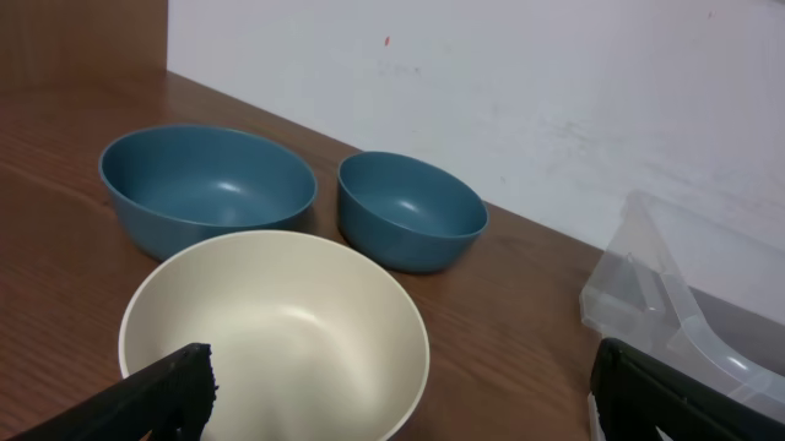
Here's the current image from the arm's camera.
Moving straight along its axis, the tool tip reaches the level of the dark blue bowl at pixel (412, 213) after 38 cm.
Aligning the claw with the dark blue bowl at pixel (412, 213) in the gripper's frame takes 2 cm right and 14 cm down.
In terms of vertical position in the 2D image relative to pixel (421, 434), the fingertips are further up.
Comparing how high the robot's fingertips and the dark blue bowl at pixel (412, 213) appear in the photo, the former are lower.
